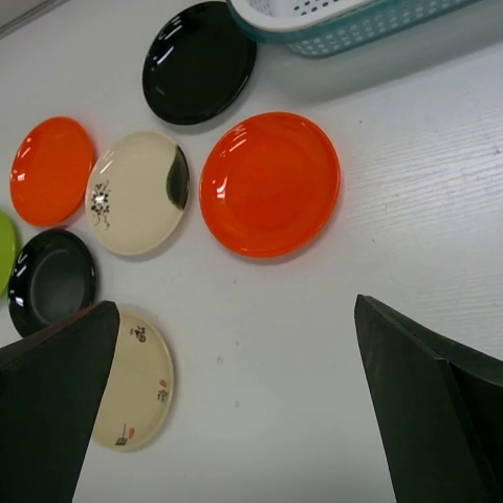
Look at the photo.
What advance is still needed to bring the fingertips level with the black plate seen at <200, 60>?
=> About 40.1 centimetres along the axis.
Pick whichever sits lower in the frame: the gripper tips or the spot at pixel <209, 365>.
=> In the frame, the spot at pixel <209, 365> appears lower than the gripper tips.
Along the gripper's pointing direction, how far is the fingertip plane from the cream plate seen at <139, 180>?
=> It's 30.9 centimetres.
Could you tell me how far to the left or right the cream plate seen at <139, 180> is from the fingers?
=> 12.7 centimetres to the left.
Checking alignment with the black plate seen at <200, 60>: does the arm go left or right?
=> left
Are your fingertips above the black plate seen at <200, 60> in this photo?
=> No.
